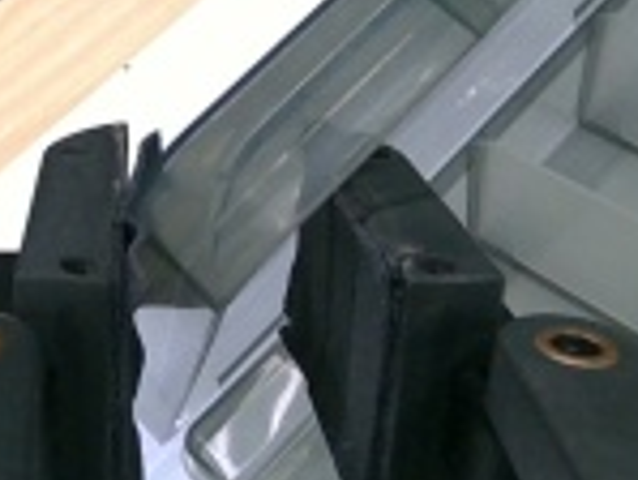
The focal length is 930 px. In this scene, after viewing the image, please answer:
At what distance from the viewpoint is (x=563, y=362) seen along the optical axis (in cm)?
7.5

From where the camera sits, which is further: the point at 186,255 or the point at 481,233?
the point at 481,233

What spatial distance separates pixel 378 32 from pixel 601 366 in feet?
0.126

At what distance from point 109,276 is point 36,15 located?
31.9 centimetres

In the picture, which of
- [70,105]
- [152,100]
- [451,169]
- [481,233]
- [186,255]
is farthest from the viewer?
[70,105]

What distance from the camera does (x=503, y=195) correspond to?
0.759 ft

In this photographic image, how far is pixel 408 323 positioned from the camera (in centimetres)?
8.2

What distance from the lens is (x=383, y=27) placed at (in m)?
0.094

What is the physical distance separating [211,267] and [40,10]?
312 mm

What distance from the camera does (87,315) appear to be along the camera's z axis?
7.7 cm

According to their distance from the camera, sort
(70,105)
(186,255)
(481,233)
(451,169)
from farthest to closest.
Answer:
(70,105) → (481,233) → (451,169) → (186,255)

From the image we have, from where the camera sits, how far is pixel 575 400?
0.071m

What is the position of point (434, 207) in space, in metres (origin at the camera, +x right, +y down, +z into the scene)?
(0.011, -0.003, 0.094)

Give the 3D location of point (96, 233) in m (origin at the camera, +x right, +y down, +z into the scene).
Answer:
(-0.021, -0.001, 0.084)

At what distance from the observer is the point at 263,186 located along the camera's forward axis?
0.090 metres

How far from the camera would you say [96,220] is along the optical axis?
0.086 meters

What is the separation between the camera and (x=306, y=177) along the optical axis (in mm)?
91

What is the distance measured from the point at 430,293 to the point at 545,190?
14.5 cm

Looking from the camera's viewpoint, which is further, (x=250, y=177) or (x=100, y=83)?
(x=100, y=83)

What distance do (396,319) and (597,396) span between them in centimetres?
1.8

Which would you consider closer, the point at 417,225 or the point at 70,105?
the point at 417,225

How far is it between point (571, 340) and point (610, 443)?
1.3 centimetres

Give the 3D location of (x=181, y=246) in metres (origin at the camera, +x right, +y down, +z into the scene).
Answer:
(-0.013, 0.001, 0.089)
